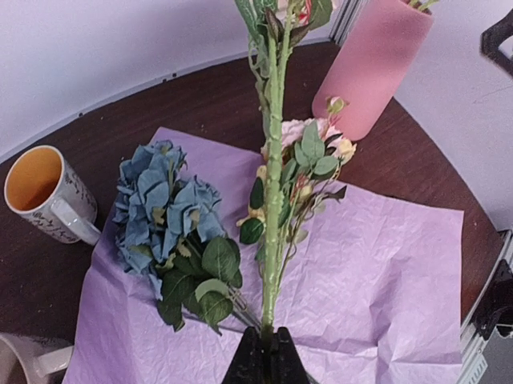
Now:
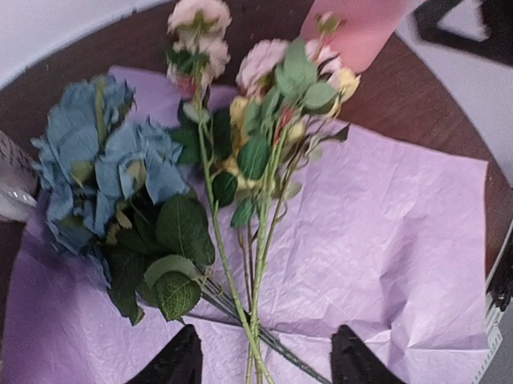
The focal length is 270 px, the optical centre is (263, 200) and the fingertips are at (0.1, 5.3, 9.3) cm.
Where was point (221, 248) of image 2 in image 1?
[246, 277]
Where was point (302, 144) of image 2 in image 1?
[309, 201]
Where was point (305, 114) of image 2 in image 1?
[313, 179]
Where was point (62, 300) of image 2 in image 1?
[116, 309]
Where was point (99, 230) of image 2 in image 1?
[165, 256]
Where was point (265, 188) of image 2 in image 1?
[282, 233]
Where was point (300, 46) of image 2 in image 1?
[314, 129]
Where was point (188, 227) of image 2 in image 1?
[225, 259]
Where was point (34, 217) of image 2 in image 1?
[101, 241]
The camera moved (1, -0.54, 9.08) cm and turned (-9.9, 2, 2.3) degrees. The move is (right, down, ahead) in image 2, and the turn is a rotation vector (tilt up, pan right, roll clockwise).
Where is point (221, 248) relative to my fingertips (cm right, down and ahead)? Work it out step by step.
Same point in image 1: (246, 277)
Lens distortion: too large to triangulate
Depth ≈ 23.9 cm
Right of the camera = (x − centre x) × depth / focal length = (221 − 263) × 23.9 / 270 = -3.7 cm
Down from the camera = (y − centre y) × depth / focal length = (248 − 200) × 23.9 / 270 = 4.2 cm
From the fingertips = (right, down, depth) − fingertips = (-3.7, 4.2, 23.9) − (0.1, 5.3, 9.3) = (-3.8, -1.1, 14.6) cm
Between the fingers? no
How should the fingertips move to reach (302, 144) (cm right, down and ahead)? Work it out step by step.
Same point in image 1: (309, 201)
Lens distortion: small
With the camera's turn undone = (309, 201) rotated by (9.9, -2, -2.3) degrees = (299, 152)
Parallax in y = 152 − 144 = 8 px, too small to triangulate
Depth ≈ 28.9 cm
Right of the camera ≈ 4.3 cm
Down from the camera ≈ -6.1 cm
From the fingertips = (right, down, depth) − fingertips = (4.3, -6.1, 28.9) − (0.1, 5.3, 9.3) = (4.2, -11.4, 19.6) cm
Between the fingers? no
